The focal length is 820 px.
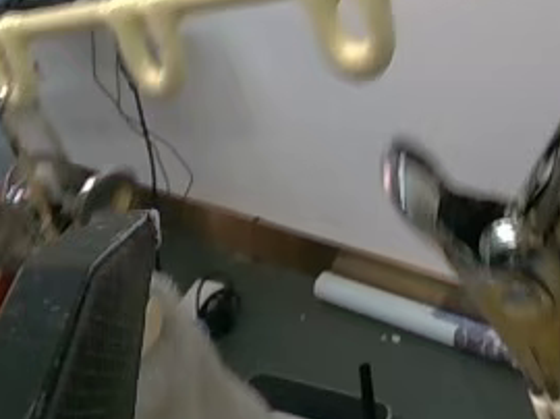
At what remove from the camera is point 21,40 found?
0.128 m

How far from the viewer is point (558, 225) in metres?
0.098

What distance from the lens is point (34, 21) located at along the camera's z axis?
126 millimetres

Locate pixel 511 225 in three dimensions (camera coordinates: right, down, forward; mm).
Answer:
(28, 2, 98)

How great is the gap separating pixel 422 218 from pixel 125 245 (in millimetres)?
37

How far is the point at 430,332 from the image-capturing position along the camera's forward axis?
119.2cm

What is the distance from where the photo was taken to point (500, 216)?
0.324ft

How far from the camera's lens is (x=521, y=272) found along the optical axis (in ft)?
0.322

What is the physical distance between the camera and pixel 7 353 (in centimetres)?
7.1

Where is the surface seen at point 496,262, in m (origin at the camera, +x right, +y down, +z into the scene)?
(0.026, 0.006, 0.099)

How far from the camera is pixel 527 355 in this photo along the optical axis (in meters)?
0.105

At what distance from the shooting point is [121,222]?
0.099 metres

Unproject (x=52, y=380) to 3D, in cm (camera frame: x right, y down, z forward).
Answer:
(-1.9, 1.4, 6.8)
